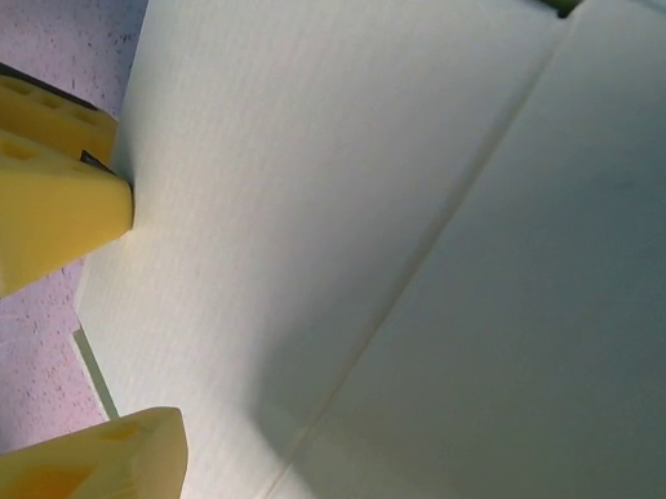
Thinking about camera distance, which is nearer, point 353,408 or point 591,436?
point 591,436

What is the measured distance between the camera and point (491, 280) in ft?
0.232

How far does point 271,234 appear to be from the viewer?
0.101m

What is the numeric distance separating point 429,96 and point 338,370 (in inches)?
1.95

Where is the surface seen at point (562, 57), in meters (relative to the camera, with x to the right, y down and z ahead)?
(0.029, -0.024, 0.063)

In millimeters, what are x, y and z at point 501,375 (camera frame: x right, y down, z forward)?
(23, 18, 71)

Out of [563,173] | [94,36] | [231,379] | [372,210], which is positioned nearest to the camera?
[563,173]

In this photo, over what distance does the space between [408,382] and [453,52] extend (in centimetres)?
5.1

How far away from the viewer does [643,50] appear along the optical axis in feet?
0.188

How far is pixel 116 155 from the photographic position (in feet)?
0.473

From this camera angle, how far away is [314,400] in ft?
0.315

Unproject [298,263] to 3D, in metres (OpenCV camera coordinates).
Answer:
(-0.007, 0.003, 0.096)

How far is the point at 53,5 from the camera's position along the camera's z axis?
0.906ft

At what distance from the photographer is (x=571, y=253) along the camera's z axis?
0.208 feet

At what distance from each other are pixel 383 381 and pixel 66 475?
5.0cm

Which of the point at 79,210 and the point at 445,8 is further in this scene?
the point at 79,210

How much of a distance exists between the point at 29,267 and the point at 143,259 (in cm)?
2.8

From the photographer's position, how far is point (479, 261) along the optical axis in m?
0.072

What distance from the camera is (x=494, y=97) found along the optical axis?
6.9 cm

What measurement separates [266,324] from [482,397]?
47 mm

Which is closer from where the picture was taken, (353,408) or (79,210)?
(353,408)

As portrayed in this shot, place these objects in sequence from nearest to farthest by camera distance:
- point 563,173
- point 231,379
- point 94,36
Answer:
point 563,173 → point 231,379 → point 94,36
